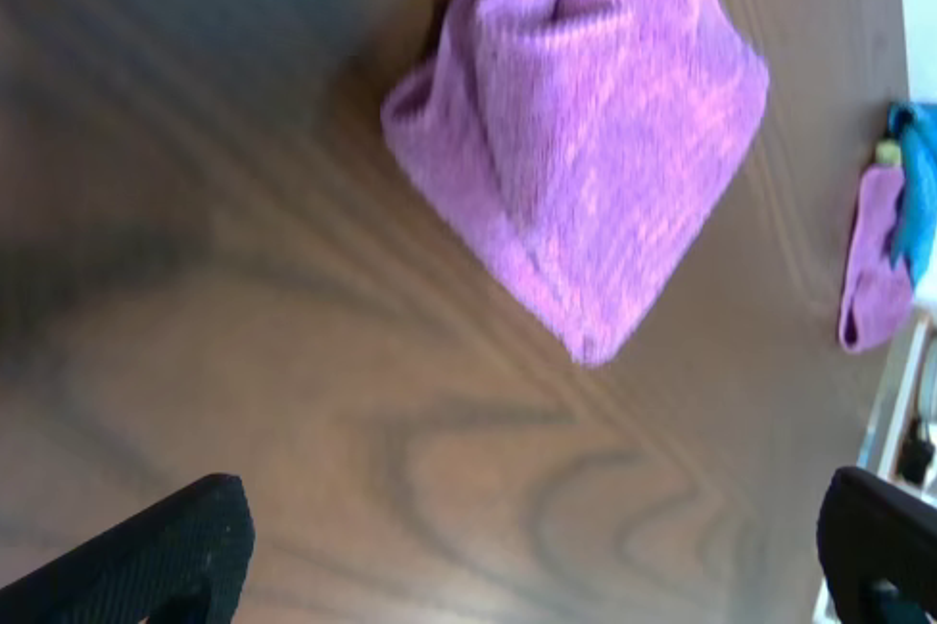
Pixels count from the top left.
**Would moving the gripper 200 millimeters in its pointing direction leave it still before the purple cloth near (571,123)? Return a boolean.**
False

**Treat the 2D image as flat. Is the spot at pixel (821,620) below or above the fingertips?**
Below

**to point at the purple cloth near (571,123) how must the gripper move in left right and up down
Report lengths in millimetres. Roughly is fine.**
right: 13; up: 36

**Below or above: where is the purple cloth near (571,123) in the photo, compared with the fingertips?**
Above

